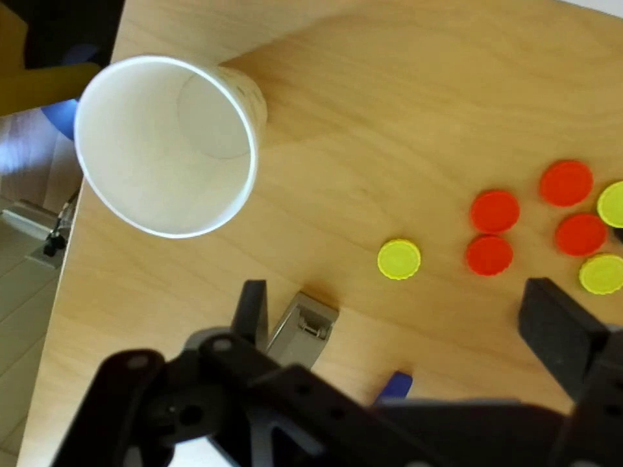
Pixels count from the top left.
**Can you tell how much farther the camera is from point x=53, y=111 than from point x=351, y=383?**
About 75.3 cm

**From where this photo was taken, how far away is point x=424, y=443?**
About 8.3 cm

**What's the depth to point x=622, y=431?**
About 7.9 cm

